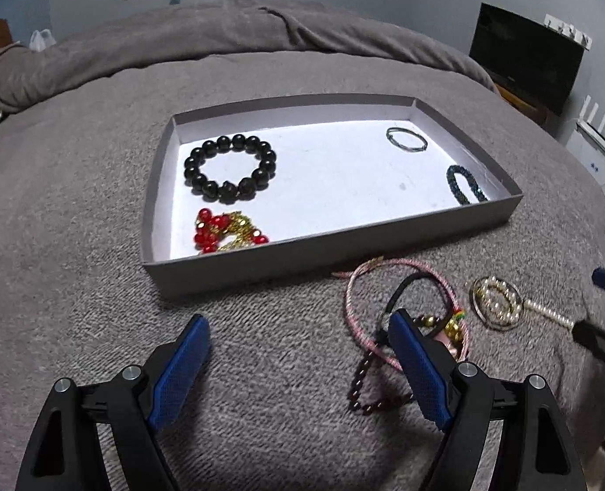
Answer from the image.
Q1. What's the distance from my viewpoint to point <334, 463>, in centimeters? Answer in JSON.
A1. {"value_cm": 9.1}

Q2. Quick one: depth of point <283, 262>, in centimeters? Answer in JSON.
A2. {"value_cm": 14.0}

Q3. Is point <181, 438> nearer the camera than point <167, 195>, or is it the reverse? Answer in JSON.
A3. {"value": "point <181, 438>"}

